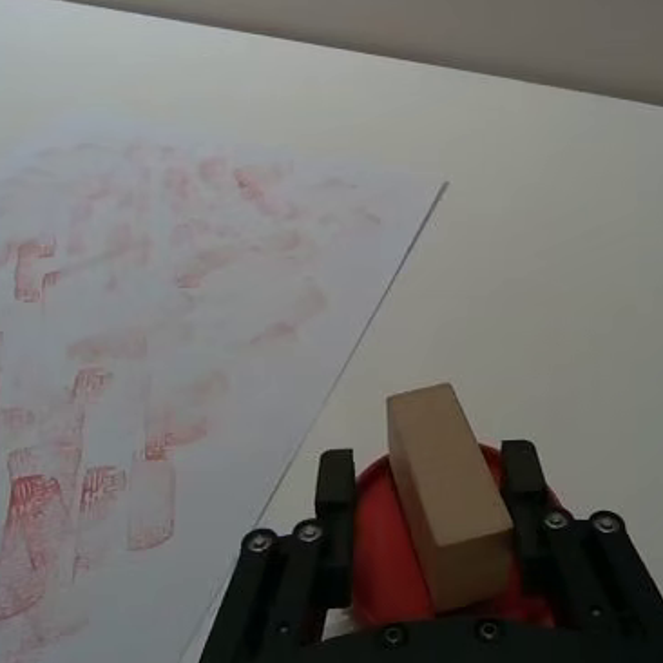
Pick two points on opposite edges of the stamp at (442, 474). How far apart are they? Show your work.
Physical span ~ 4.8 cm
Endpoints: (415, 390), (484, 599)
Apparent span = sqrt((484 - 415)**2 + (599 - 390)**2) = 220 px
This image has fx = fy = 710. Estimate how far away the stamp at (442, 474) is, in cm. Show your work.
Depth = focal length * physical span / apparent span = 710 * 4.8 / 220 = 15.5 cm
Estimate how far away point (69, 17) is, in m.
0.467
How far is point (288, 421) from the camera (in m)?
0.219
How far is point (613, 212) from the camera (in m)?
0.311
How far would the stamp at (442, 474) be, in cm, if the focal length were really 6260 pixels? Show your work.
Depth = focal length * physical span / apparent span = 6260 * 4.8 / 220 = 136.6 cm
